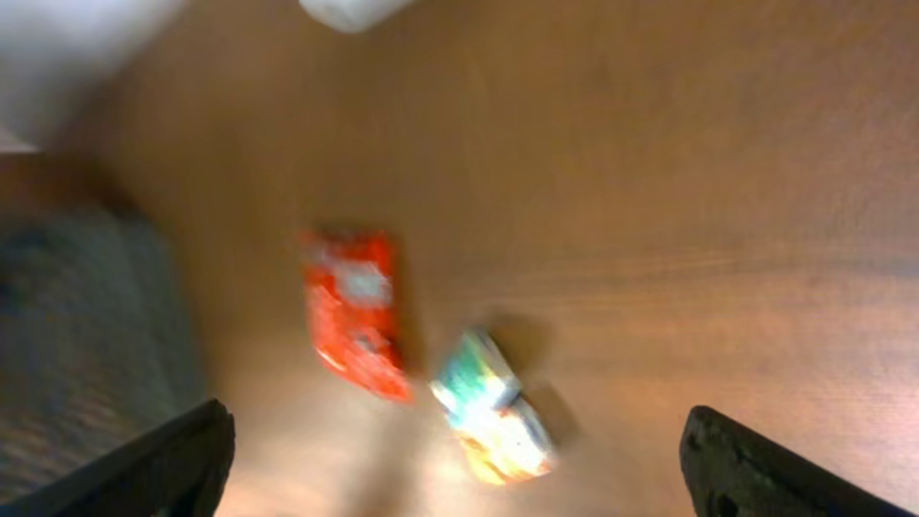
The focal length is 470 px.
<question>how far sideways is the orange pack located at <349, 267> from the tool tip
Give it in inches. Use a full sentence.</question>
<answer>Laterally, the orange pack located at <349, 267> lies away from the gripper tips by 4.2 inches left.</answer>
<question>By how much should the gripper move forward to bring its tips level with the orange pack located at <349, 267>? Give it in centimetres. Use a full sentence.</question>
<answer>Looking down the gripper's axis, the fingertips are behind the orange pack located at <349, 267> by 34.4 centimetres.</answer>
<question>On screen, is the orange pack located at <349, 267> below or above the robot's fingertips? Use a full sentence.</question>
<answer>The orange pack located at <349, 267> appears above the robot's fingertips in the shot.</answer>
